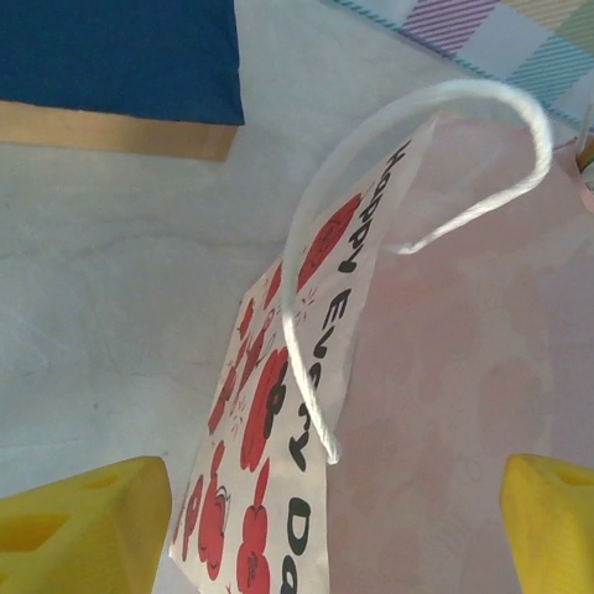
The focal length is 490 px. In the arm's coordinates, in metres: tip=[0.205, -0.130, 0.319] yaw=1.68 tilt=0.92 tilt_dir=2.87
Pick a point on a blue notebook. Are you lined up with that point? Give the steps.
Blue notebook: at (149, 58)
Where the gripper would land if it went straight down: (145, 489)
Offset right in the image ≈ -0.047 m
Offset up in the image ≈ 0.342 m
Image right, in the arm's axes = (cos(yaw), sin(yaw)) = (cos(1.68), sin(1.68)) = (-0.109, 0.994)
Image up, in the arm's axes = (-sin(yaw), cos(yaw)) = (-0.994, -0.109)
Move = offset right × image right + offset up × image up = -0.047 × (-0.109, 0.994) + 0.342 × (-0.994, -0.109) = (-0.335, -0.084) m
Target = tip + move = (0.205, -0.130) + (-0.335, -0.084) = (-0.130, -0.214) m
Distance to move = √((-0.335)² + (-0.084)²) = 0.345 m
Lined up (within 0.02 m)? 0.345 ≥ 0.02, so no
